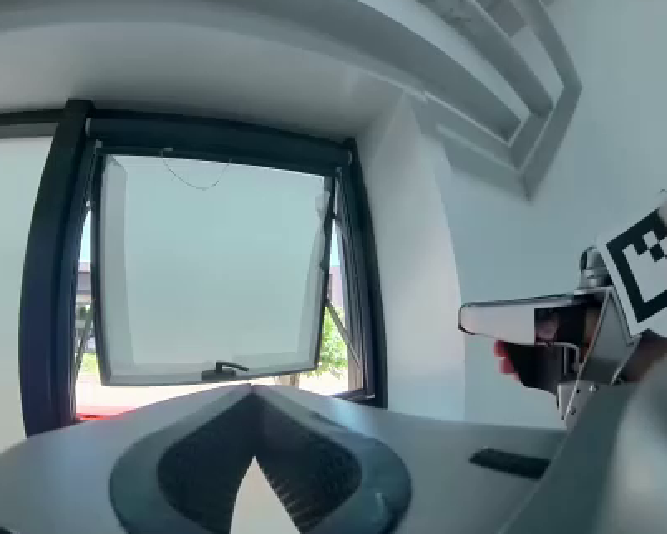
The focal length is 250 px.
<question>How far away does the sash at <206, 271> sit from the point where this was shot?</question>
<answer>75.0 centimetres</answer>
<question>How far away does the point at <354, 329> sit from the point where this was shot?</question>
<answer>84.5 centimetres</answer>
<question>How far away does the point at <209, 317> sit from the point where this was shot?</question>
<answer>77.7 centimetres</answer>
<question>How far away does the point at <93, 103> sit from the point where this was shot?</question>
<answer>41.3 centimetres</answer>
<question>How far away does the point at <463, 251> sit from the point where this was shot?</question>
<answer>63.4 centimetres</answer>
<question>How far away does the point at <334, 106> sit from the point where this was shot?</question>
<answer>71.6 centimetres</answer>
